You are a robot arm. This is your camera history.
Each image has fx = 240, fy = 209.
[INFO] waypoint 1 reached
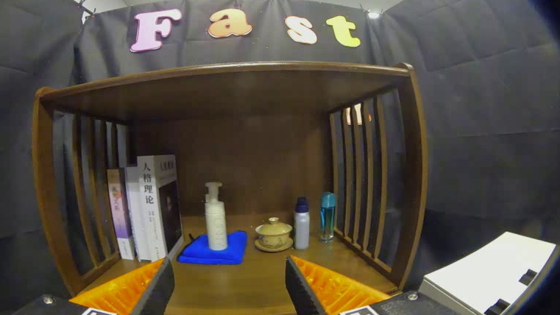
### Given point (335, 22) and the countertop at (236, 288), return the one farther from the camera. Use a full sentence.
Looking at point (335, 22) and the countertop at (236, 288), the one further back is point (335, 22).

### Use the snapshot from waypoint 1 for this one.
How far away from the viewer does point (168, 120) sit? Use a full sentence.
In camera coordinates, point (168, 120) has a depth of 22.1 inches.

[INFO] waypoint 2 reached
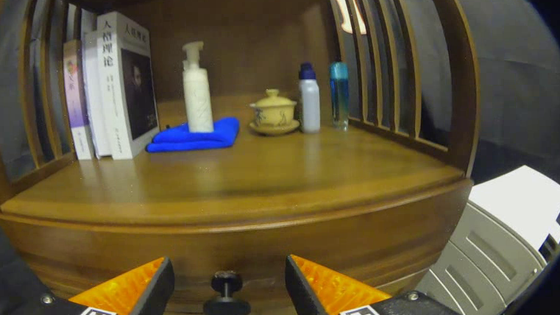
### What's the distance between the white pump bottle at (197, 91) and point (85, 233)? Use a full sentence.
A string stretched from the white pump bottle at (197, 91) to point (85, 233) would measure 11.8 inches.

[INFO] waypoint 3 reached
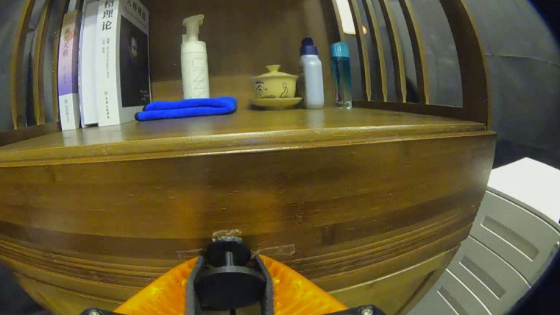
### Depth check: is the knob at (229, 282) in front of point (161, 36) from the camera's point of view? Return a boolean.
True

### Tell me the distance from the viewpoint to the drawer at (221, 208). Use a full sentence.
From the lens, the drawer at (221, 208) is about 5.2 inches away.

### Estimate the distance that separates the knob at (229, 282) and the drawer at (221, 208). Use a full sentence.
In the real scene, the knob at (229, 282) and the drawer at (221, 208) are separated by 1.9 inches, point to point.

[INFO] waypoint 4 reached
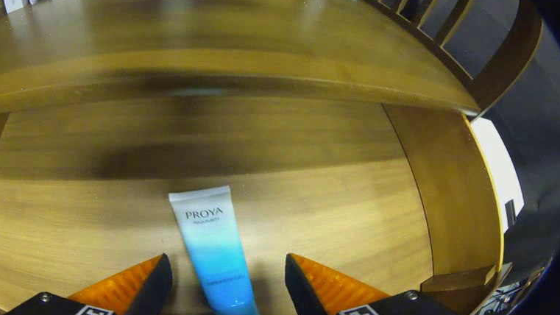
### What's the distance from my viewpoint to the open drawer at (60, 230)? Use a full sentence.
The camera sees the open drawer at (60, 230) at a depth of 4.9 inches.

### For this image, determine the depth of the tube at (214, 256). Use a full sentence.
Judging by eye, the tube at (214, 256) is 5.6 inches from the camera.

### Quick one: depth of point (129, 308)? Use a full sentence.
Judging by eye, point (129, 308) is 2.6 inches from the camera.

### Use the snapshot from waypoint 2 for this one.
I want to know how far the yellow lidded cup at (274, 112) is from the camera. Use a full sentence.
In camera coordinates, the yellow lidded cup at (274, 112) has a depth of 15.3 inches.

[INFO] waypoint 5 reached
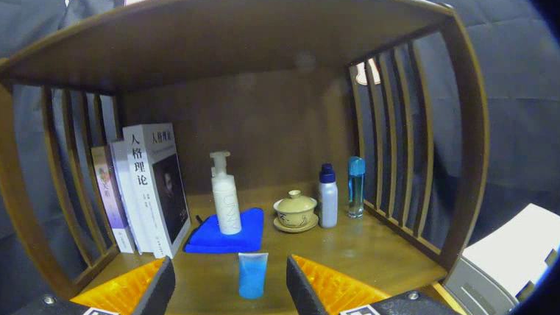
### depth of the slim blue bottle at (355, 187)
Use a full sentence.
The camera is separated from the slim blue bottle at (355, 187) by 18.8 inches.

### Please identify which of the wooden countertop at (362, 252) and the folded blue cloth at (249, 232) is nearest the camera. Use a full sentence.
In this photo, of the wooden countertop at (362, 252) and the folded blue cloth at (249, 232), the one closer to the camera is the wooden countertop.

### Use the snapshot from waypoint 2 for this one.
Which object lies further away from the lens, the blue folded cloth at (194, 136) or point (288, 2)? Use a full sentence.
Of the blue folded cloth at (194, 136) and point (288, 2), the one with the larger depth is point (288, 2).

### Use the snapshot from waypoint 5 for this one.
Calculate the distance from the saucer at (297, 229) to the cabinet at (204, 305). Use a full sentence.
In the real scene, the saucer at (297, 229) and the cabinet at (204, 305) are separated by 9.2 inches, point to point.

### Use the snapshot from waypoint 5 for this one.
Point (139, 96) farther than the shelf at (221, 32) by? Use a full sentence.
Behind the shelf at (221, 32), at a greater camera distance, sits point (139, 96), by 8.6 inches.

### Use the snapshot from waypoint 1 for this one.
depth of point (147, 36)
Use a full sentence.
The camera depth at point (147, 36) is 35.4 inches.

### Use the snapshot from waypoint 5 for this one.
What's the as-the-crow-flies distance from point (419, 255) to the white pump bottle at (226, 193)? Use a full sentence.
The Euclidean distance from point (419, 255) to the white pump bottle at (226, 193) measures 14.1 inches.

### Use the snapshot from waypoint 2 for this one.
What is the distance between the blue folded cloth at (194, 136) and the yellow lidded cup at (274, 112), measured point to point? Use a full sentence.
The actual distance between the blue folded cloth at (194, 136) and the yellow lidded cup at (274, 112) is close to 5.4 inches.

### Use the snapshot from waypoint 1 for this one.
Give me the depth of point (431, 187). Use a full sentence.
Seen from the camera, point (431, 187) lies at a depth of 39.5 inches.

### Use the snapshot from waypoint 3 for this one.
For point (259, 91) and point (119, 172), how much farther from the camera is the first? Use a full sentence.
From the viewpoint, point (259, 91) is farther than point (119, 172) by approximately 10.2 inches.

